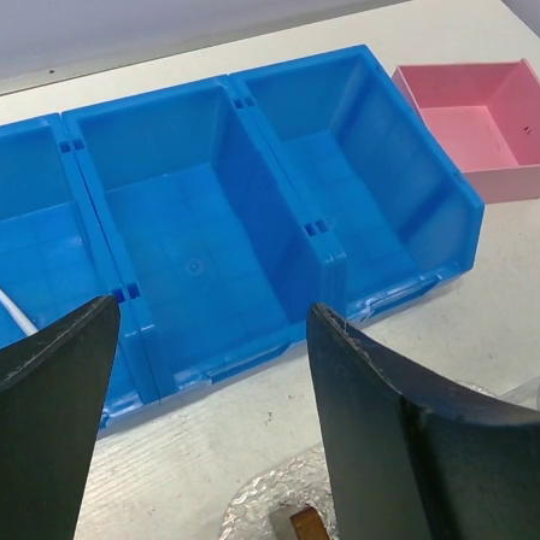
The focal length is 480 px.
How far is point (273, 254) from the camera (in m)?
0.430
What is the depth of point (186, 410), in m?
0.401
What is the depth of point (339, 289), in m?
0.372
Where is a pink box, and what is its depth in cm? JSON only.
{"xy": [492, 117], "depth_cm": 60.0}
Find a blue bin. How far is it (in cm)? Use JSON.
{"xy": [362, 160], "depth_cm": 51.8}
